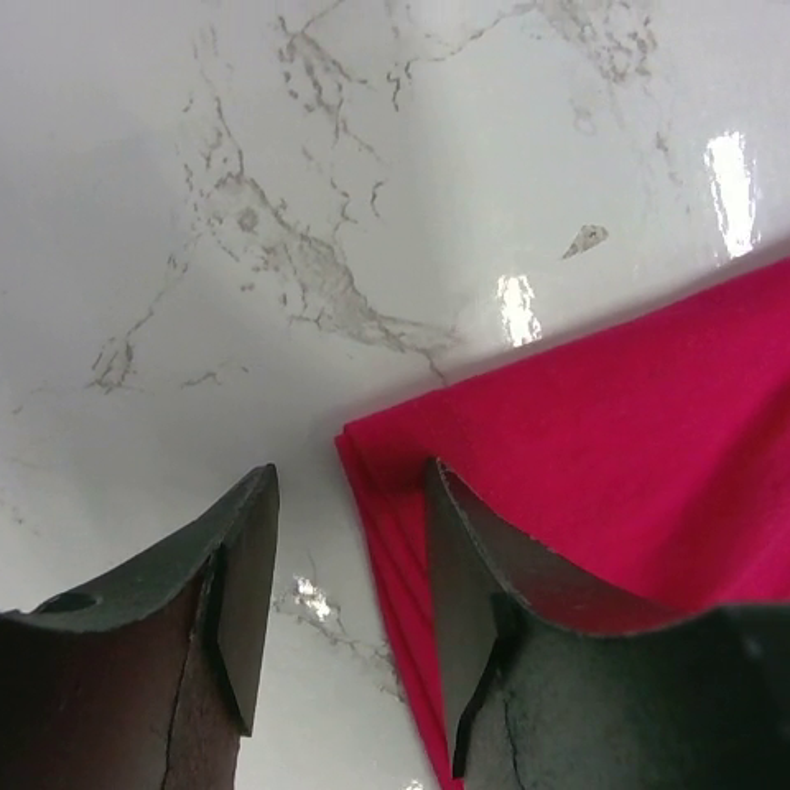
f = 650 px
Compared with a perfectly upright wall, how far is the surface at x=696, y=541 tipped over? 74 deg
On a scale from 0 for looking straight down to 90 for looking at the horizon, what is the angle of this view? 21 deg
